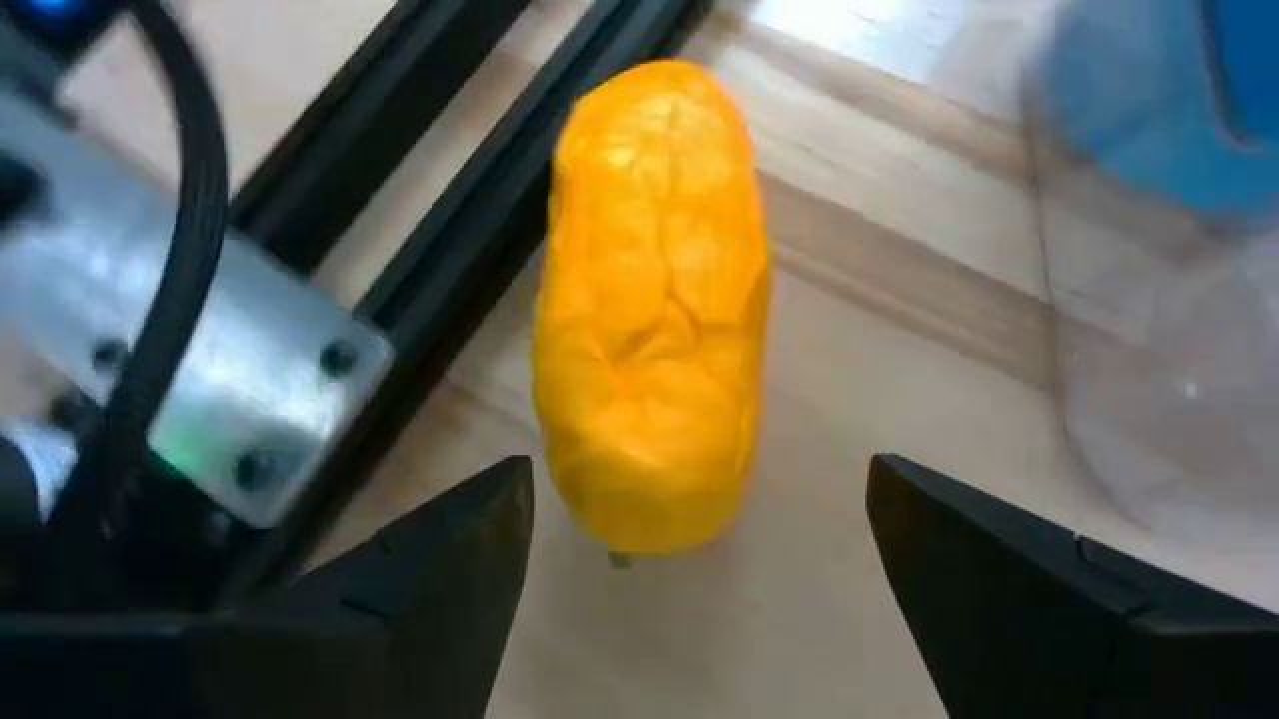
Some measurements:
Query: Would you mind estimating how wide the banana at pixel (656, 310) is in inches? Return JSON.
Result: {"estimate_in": 1.8}
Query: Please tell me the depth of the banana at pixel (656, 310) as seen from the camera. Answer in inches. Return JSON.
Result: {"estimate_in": 4.6}
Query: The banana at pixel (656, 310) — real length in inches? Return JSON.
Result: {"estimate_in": 4.0}
